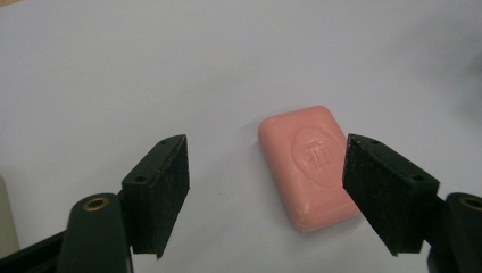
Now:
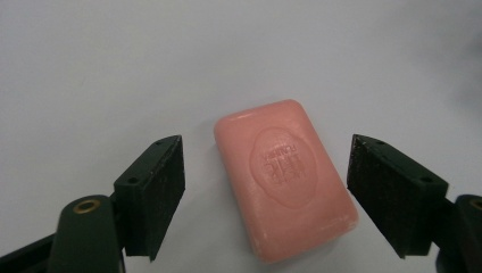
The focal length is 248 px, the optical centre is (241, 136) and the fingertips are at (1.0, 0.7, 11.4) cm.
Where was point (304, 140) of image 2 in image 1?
[333, 136]
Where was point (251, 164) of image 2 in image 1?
[292, 153]
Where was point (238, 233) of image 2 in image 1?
[278, 211]
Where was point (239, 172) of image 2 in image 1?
[283, 159]
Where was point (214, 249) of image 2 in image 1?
[258, 223]
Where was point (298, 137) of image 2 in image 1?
[328, 134]
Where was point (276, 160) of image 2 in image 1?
[312, 151]
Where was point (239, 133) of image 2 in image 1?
[281, 130]
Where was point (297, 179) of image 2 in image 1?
[329, 165]
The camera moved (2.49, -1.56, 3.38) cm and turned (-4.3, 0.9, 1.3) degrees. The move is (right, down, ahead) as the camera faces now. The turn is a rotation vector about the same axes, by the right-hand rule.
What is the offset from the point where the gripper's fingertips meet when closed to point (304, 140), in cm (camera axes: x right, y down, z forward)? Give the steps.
In image 1: (333, 136)
Lens distortion: small
With the camera's turn undone = (333, 136) rotated by (4.3, -0.9, -1.3) degrees = (329, 115)
Disparity in x = 329 - 304 = 25 px
Pixels from centre = 329 - 241 = 88 px
Depth = (focal length × move right - pixels from centre × move ahead) / disparity = (248 × 2.49 - 88 × 3.38) / 25 = (617.52 - 297.44) / 25 = 320.08 / 25 = 12.8 cm
Right of the camera = (x - centre x) × depth / focal length = (304 - 241) × 12.8 / 248 = 3.3 cm
Down from the camera = (y - centre y) × depth / focal length = (140 - 136) × 12.8 / 248 = 0.2 cm
From the fingertips = (right, down, depth) - fingertips = (3.3, 0.2, 12.8) - (1.0, 0.7, 11.4) = (2.3, -0.5, 1.4) cm
Would the fingertips close on that exact spot? no
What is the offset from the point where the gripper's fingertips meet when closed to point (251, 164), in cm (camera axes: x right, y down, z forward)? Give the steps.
In image 1: (292, 153)
Lens distortion: small
With the camera's turn undone = (292, 153) rotated by (4.3, -0.9, -1.3) degrees = (288, 133)
Disparity in x = 288 - 251 = 37 px
Pixels from centre = 288 - 241 = 47 px
Depth = (focal length × move right - pixels from centre × move ahead) / disparity = (248 × 2.49 - 47 × 3.38) / 37 = (617.52 - 158.86) / 37 = 458.66 / 37 = 12.4 cm
Right of the camera = (x - centre x) × depth / focal length = (251 - 241) × 12.4 / 248 = 0.5 cm
Down from the camera = (y - centre y) × depth / focal length = (164 - 136) × 12.4 / 248 = 1.4 cm
From the fingertips = (right, down, depth) - fingertips = (0.5, 1.4, 12.4) - (1.0, 0.7, 11.4) = (-0.5, 0.7, 1.0) cm
Would the fingertips close on that exact spot? maybe
